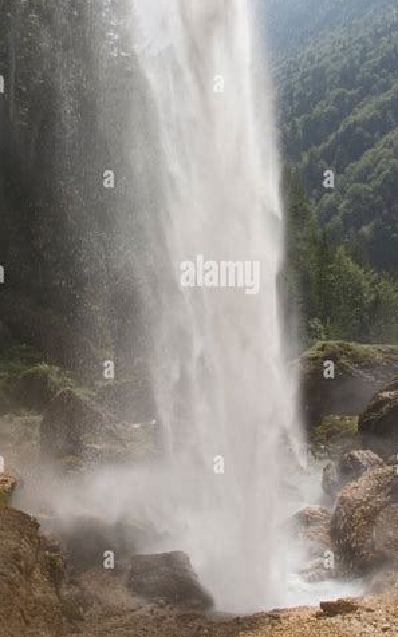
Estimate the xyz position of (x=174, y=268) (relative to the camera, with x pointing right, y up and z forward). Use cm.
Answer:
(-84, 176, 2661)

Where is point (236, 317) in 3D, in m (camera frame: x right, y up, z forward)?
(1.12, 0.02, 22.78)

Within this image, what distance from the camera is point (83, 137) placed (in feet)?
130

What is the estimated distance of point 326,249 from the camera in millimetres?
62670

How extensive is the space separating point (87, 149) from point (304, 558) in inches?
1102

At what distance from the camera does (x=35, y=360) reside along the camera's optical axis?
30462 millimetres

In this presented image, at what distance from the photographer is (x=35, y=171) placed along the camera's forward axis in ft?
126

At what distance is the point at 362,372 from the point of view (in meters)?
34.3

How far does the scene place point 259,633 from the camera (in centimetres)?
1156

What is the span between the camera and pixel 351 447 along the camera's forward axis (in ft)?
87.9

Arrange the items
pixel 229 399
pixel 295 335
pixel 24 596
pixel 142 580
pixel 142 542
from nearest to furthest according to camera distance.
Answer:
1. pixel 24 596
2. pixel 142 580
3. pixel 142 542
4. pixel 229 399
5. pixel 295 335

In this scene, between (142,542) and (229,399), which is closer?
(142,542)

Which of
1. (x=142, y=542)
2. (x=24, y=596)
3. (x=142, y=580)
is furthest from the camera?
(x=142, y=542)

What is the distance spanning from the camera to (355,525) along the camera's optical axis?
1644 cm

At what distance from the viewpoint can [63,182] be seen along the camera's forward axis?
3903cm

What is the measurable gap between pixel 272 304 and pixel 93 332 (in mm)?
12933

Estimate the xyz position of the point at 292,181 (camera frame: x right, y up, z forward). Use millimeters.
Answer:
(7802, 11426, 63110)

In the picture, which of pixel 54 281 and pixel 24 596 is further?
pixel 54 281

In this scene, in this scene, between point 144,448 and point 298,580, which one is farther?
point 144,448

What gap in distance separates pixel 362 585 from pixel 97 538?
18.8 feet

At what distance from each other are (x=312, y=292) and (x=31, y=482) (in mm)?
38335

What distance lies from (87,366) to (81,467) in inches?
417

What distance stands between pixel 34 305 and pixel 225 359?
13.9 metres
